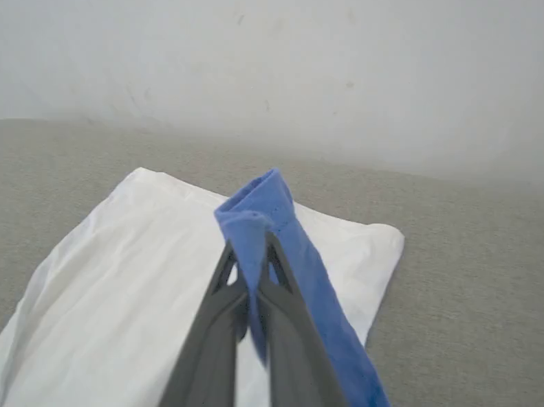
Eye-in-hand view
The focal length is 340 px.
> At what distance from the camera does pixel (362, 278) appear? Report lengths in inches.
11.1
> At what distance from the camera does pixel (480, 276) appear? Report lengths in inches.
11.7
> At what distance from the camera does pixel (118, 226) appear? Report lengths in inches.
13.5
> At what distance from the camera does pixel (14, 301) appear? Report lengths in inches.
11.5
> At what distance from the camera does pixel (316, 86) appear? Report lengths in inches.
18.6
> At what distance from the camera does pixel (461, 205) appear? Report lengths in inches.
14.2
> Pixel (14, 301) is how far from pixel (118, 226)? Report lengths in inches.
4.4
